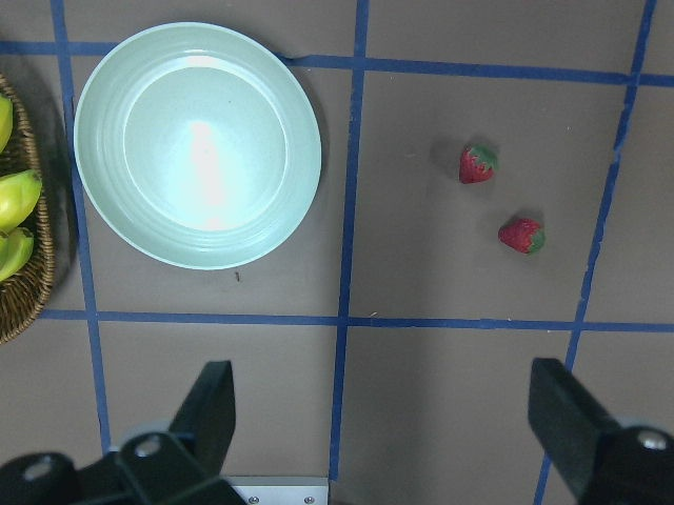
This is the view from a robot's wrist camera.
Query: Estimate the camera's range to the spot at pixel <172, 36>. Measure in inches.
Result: 14.7 in
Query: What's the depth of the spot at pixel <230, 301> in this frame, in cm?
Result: 46.6 cm
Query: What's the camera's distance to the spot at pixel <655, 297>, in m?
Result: 0.490 m
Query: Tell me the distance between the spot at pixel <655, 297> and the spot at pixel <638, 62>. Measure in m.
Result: 0.227 m
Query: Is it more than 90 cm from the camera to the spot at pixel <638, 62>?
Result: no
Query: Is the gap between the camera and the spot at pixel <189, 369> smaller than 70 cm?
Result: yes
